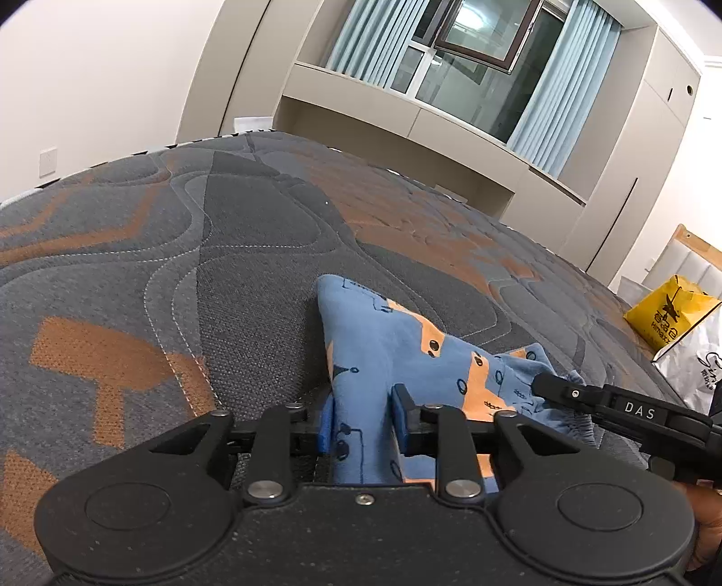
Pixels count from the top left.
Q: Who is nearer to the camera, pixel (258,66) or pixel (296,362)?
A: Pixel (296,362)
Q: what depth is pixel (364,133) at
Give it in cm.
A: About 181 centimetres
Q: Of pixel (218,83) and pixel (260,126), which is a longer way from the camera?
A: Pixel (218,83)
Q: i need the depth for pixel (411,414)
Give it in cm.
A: About 11 centimetres
